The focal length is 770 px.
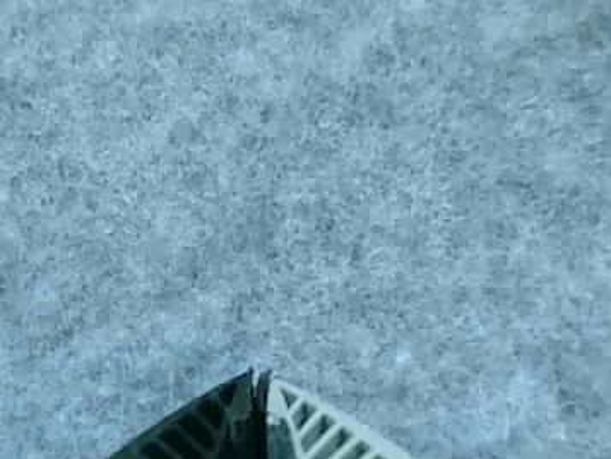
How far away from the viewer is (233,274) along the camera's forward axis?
135mm

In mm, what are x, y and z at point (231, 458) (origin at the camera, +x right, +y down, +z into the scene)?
(-11, 34, 113)

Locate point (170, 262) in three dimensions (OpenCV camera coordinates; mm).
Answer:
(-24, 6, 138)

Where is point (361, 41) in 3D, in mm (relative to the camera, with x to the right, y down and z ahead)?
(10, -32, 137)

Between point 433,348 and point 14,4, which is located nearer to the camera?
point 433,348

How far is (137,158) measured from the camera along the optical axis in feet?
0.46

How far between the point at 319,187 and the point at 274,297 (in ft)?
0.07

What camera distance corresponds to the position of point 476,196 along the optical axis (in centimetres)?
12.9

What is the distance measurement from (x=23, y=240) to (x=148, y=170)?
2.7cm

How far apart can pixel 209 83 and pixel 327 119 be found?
2.3 centimetres

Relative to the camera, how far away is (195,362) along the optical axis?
5.30 inches

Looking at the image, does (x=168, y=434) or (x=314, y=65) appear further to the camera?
(x=314, y=65)

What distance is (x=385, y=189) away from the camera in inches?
5.21

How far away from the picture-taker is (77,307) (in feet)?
0.46

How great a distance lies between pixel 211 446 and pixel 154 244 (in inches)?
1.68

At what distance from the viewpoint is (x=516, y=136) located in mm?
130

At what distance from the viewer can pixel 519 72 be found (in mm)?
131

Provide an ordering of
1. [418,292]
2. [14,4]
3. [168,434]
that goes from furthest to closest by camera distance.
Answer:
[14,4] > [418,292] > [168,434]

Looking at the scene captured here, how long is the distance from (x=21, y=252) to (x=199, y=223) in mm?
35

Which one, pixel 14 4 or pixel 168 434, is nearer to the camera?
pixel 168 434

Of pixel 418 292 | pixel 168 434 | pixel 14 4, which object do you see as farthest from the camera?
pixel 14 4

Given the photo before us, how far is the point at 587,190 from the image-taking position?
12.7cm
